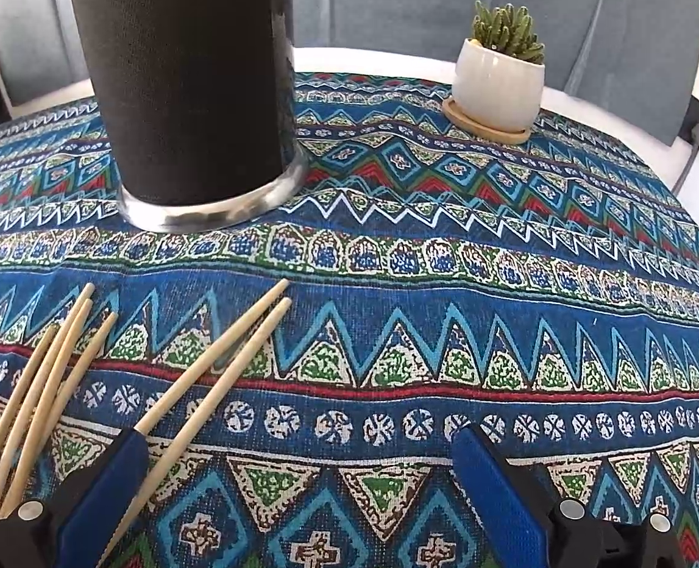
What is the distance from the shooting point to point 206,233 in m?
0.173

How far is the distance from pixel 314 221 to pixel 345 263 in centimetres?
2.9

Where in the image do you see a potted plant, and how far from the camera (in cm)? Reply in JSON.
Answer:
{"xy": [500, 74], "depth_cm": 24.1}

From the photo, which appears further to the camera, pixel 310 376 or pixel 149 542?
pixel 310 376

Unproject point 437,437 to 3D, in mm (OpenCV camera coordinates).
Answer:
(31, 50, 115)

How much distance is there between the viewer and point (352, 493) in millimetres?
101

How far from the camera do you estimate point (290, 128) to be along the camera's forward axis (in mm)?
187

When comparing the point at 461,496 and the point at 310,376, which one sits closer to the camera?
the point at 461,496

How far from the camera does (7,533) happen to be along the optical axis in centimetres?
3.8

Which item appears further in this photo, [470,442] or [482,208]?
[482,208]

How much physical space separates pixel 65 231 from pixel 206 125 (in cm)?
10.8

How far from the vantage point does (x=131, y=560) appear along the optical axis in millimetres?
75

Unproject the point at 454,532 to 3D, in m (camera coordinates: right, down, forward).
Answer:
(0.035, 0.074, 0.094)

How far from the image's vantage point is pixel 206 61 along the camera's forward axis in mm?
124

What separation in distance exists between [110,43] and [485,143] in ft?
0.849

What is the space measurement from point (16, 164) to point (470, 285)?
0.391 m

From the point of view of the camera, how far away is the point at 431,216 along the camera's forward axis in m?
0.193

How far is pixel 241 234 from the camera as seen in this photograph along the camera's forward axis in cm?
16.8
